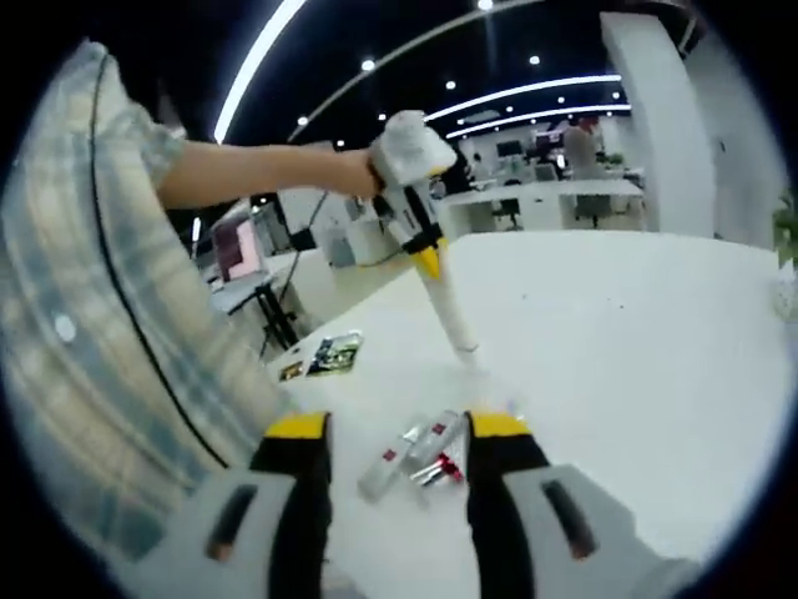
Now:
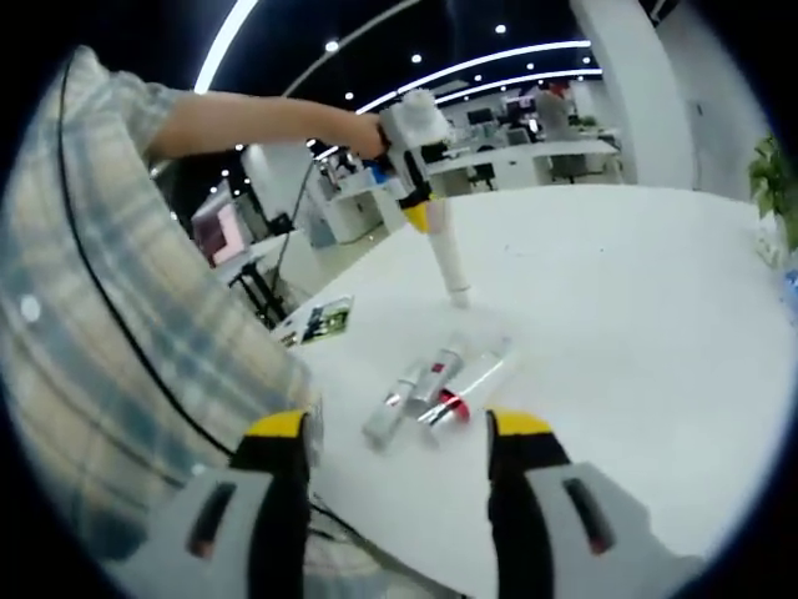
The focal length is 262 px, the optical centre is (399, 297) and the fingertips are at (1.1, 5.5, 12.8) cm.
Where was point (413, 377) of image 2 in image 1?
[412, 434]
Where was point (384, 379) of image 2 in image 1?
[384, 430]
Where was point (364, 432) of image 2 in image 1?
[359, 483]
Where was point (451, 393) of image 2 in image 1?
[449, 458]
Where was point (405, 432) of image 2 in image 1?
[400, 488]
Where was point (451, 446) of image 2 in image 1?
[443, 507]
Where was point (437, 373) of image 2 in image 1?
[437, 434]
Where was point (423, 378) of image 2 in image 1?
[422, 437]
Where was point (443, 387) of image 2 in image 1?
[441, 451]
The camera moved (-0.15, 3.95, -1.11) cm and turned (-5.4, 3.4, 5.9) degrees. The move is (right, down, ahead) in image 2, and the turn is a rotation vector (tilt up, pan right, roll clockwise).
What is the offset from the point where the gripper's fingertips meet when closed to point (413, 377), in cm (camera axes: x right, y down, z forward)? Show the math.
Match in image 1: (412, 434)
Lens distortion: too large to triangulate
Estimated depth: about 31.4 cm
Right of the camera: about 1.7 cm
Down from the camera: about 9.9 cm
From the fingertips = (right, down, depth) - fingertips = (1.7, 9.9, 31.4) - (1.1, 5.5, 12.8) = (0.6, 4.4, 18.6) cm
Between the fingers? no
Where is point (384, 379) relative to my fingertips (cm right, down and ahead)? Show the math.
Match in image 1: (384, 430)
Lens distortion: too large to triangulate
Estimated depth: about 36.2 cm
Right of the camera: about -2.2 cm
Down from the camera: about 11.8 cm
From the fingertips = (right, down, depth) - fingertips = (-2.2, 11.8, 36.2) - (1.1, 5.5, 12.8) = (-3.3, 6.3, 23.4) cm
Between the fingers? no
